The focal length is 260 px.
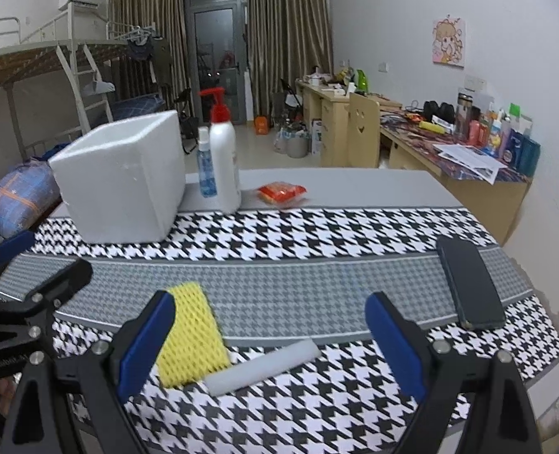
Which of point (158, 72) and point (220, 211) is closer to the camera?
point (220, 211)

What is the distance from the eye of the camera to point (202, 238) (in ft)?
1.201

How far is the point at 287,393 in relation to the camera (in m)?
0.190

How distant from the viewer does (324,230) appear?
0.379m

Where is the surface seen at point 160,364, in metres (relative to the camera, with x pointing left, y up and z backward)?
(0.111, -0.131, -0.198)

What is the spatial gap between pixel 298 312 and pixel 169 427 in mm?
177

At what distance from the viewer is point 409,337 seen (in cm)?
7.7

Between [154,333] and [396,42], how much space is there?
2.265 m

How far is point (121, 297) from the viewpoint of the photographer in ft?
0.882

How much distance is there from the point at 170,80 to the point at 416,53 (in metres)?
3.229

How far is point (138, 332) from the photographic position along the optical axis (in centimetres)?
7.7

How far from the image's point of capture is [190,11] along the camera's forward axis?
8.576 ft

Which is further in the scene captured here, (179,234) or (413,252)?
(179,234)

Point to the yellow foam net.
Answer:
[192, 339]

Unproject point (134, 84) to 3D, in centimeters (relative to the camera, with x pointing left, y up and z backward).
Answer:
(220.7, 219.3, -302.5)

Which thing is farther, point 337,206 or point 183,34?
point 183,34

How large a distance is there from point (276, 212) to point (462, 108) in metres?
1.063

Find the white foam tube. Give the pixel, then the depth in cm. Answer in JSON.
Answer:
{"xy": [263, 366], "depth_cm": 20.3}

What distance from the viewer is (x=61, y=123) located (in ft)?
6.558
